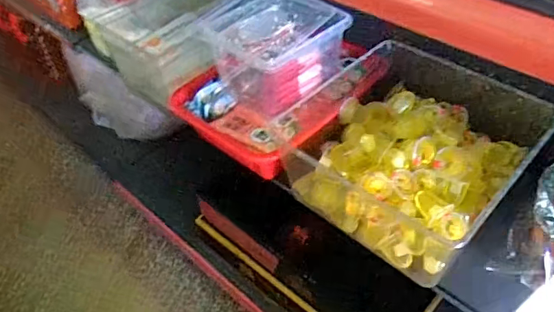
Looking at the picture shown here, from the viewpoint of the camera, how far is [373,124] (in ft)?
2.513

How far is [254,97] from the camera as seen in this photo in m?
0.828

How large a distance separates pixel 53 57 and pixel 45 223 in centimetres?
79.9

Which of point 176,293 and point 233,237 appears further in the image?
point 176,293

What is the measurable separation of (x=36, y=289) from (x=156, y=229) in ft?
1.230

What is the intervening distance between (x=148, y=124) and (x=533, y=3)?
1.231 m

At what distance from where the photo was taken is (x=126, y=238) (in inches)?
56.21

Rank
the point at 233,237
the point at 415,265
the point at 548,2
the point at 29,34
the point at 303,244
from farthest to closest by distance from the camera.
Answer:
1. the point at 29,34
2. the point at 233,237
3. the point at 303,244
4. the point at 415,265
5. the point at 548,2

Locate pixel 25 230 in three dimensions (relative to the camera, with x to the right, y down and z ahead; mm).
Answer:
(-850, 252, 1612)

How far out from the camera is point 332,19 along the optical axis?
803 mm

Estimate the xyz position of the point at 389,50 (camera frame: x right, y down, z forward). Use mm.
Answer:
(196, -183, 800)

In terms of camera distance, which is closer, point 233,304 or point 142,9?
point 142,9

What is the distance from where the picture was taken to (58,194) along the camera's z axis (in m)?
1.647

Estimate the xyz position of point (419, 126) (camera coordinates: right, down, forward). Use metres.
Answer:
(0.223, -0.046, 0.713)

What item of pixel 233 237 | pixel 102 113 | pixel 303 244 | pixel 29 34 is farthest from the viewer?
pixel 29 34

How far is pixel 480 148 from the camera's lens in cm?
68.9

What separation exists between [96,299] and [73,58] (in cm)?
77.8

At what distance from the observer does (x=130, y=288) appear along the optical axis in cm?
133.0

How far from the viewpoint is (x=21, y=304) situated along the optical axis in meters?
1.324

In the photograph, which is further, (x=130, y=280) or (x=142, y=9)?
(x=130, y=280)

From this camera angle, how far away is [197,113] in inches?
31.89

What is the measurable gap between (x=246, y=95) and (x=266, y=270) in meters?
0.397

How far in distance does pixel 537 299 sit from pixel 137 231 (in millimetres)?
1244
